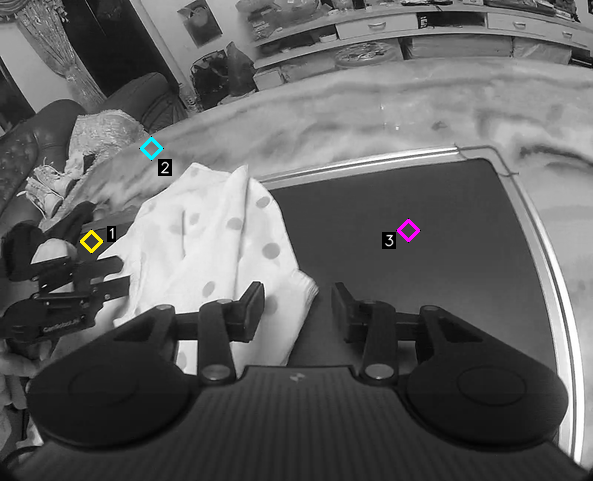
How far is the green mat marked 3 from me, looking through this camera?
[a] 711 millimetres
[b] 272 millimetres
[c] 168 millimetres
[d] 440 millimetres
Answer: [c] 168 millimetres
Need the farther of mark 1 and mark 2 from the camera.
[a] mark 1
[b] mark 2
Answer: [b] mark 2
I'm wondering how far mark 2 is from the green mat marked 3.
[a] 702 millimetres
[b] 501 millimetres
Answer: [b] 501 millimetres
